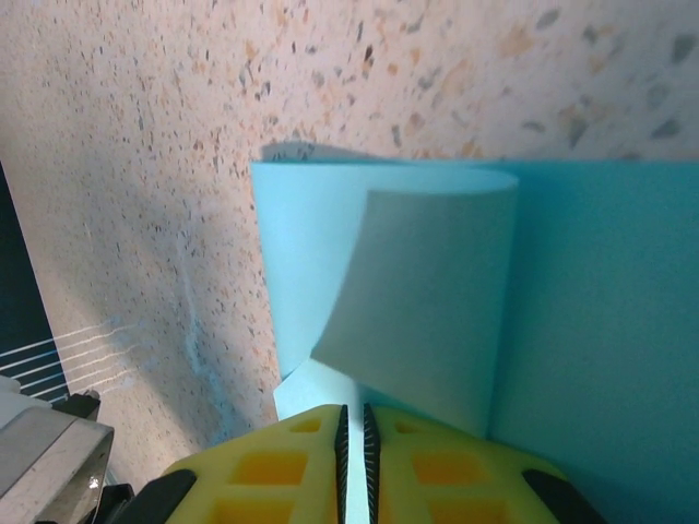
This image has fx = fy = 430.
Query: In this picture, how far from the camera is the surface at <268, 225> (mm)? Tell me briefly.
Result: 102 mm or so.
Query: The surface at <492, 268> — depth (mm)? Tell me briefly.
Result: 62 mm or so.
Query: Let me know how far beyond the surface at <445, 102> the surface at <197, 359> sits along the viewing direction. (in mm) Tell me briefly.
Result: Just about 107 mm.
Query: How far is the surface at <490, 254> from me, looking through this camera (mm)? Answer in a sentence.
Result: Its depth is about 62 mm.
